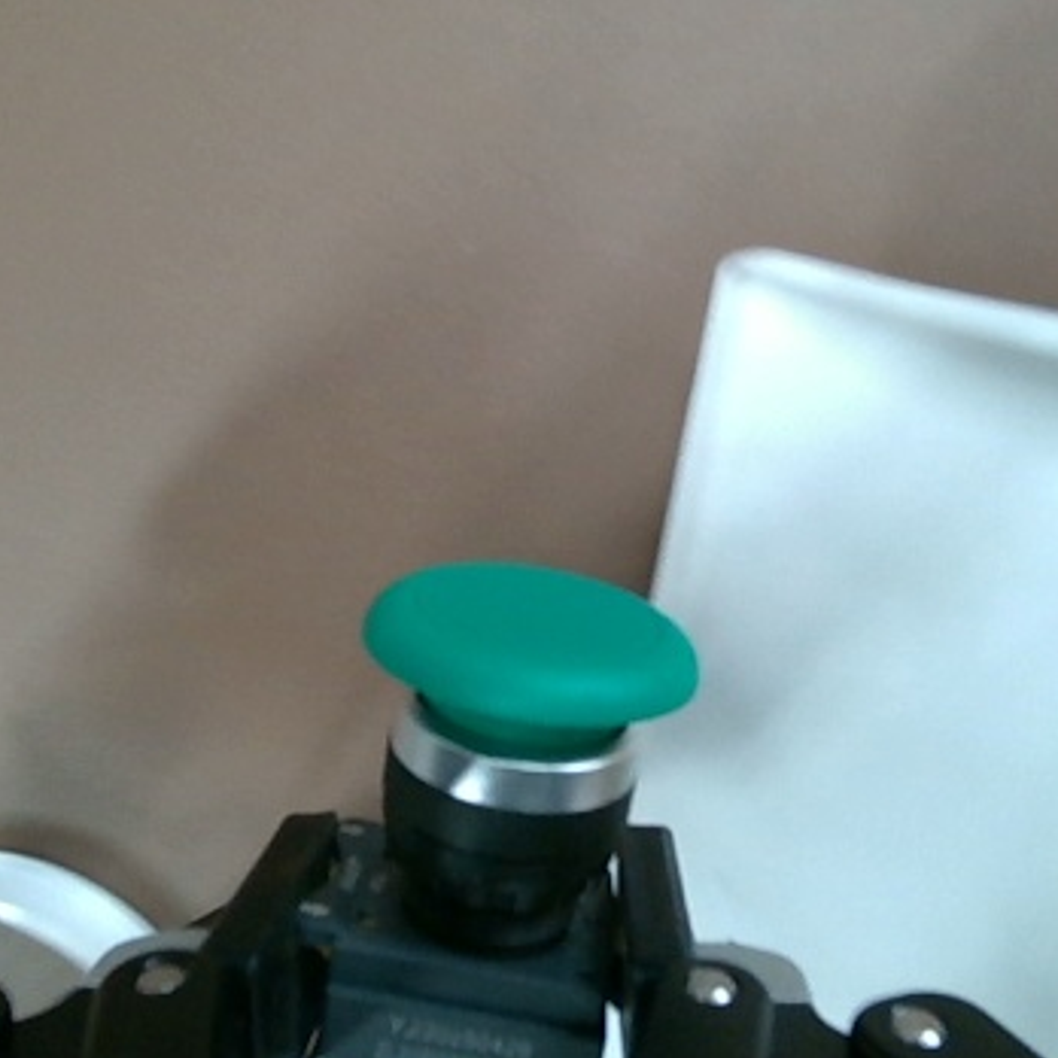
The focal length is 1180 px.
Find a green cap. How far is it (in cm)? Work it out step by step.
Pixel: (533, 658)
Edge pixels: (378, 661), (694, 661)
Size in pixels = 694 - 378 = 316 px
Real size ≈ 3.7 cm
Depth = focal length * real size / size in pixels = 1180 * 3.7 / 316 = 13.8 cm
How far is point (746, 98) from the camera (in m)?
0.317
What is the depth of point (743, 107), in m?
0.318
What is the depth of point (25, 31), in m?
0.343
